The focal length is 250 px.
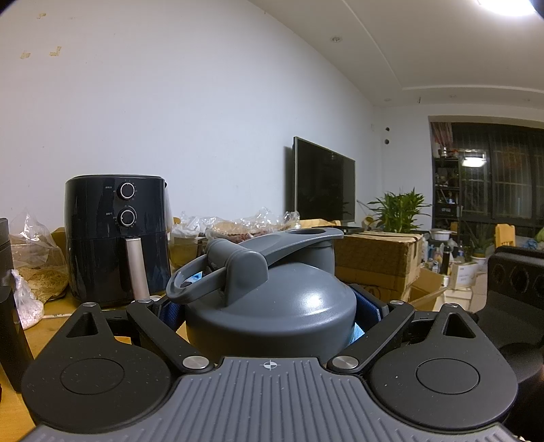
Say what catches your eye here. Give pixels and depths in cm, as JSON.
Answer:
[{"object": "grey domed lid", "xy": [272, 306], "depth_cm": 9.2}, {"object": "potted plant", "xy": [401, 207], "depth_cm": 189.4}, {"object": "dark TV", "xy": [323, 180], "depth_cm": 183.8}, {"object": "cardboard box", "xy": [377, 255], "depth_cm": 41.5}]

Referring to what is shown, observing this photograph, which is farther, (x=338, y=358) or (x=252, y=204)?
(x=252, y=204)

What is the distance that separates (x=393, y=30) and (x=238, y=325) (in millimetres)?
2449

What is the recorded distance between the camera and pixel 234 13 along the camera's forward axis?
1.158 metres

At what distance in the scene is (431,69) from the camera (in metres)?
1.903

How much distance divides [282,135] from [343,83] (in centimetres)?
133.7

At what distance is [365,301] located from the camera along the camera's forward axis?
0.110 m

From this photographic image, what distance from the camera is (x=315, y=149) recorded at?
1.733 m

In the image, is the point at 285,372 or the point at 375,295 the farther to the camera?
the point at 375,295

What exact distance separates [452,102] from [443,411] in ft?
12.929

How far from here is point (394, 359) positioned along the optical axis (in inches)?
2.35

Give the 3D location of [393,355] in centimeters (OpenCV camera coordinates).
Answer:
(3.6, 3.7, 6.2)

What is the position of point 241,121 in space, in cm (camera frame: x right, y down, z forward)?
(-16.3, -60.0, 131.4)

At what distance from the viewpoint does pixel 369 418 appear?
0.041 metres

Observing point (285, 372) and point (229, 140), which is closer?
point (285, 372)

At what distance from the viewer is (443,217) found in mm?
2974

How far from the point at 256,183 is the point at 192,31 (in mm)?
969

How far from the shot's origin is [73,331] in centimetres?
6.8
